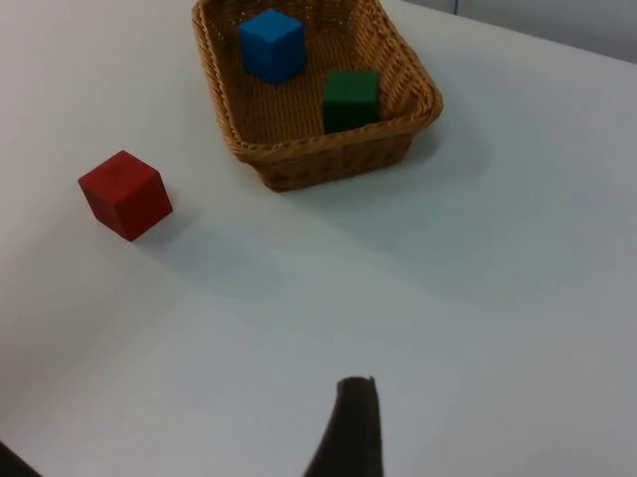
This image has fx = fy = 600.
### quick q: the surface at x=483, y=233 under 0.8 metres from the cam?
Yes

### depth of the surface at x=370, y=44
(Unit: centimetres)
Approximately 64.5 centimetres

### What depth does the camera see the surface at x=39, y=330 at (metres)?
Approximately 0.475 metres

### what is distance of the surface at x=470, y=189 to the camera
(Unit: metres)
Approximately 0.553 metres

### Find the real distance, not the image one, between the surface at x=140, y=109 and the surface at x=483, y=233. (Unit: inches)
Approximately 15.1 inches

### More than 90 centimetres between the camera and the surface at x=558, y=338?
No

